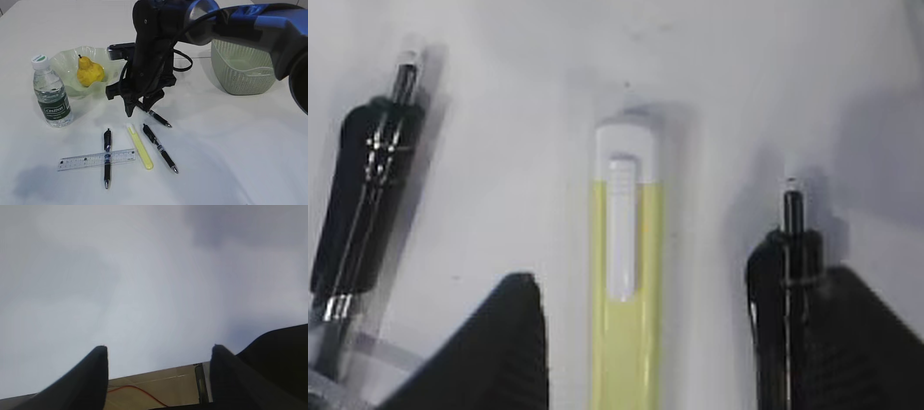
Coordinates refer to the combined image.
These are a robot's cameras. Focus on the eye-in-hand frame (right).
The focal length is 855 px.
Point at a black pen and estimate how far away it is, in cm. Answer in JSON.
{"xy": [787, 394], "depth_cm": 17.8}
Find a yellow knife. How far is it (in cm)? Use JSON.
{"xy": [628, 375], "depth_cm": 18.1}
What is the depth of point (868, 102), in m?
0.174
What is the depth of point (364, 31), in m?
0.188
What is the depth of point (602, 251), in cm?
17.6
